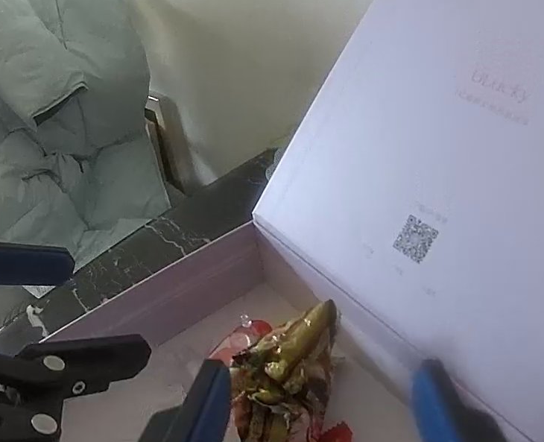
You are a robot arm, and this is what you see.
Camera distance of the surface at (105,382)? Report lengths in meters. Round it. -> It's about 0.15 meters away.
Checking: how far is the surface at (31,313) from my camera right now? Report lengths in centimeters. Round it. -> It's 34 centimeters away.
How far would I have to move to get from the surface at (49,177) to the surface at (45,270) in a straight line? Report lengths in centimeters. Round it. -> Around 62 centimeters.
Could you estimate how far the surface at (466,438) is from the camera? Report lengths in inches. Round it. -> Close to 3 inches.
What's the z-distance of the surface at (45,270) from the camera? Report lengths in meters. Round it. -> 0.19 meters from the camera.
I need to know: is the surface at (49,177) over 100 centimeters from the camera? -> nope
